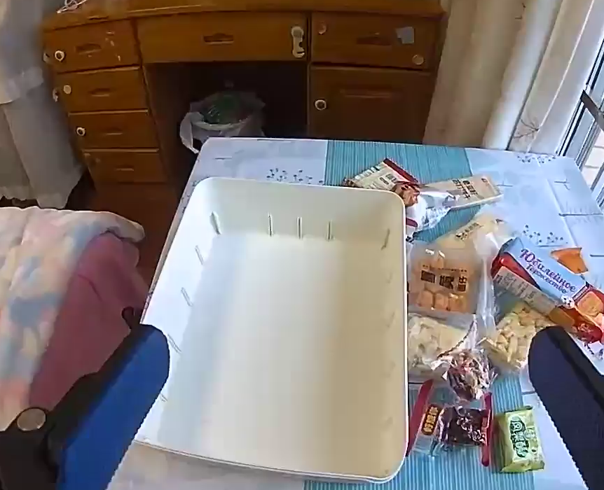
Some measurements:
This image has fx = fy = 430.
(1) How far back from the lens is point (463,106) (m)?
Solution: About 0.704 metres
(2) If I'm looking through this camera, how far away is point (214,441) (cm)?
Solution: About 40.0 centimetres
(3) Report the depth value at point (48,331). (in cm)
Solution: About 60.7 centimetres
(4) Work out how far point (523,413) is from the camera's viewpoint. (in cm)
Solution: About 38.8 centimetres
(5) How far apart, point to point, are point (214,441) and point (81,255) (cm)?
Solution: About 45.1 centimetres
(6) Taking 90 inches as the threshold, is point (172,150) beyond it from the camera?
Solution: No
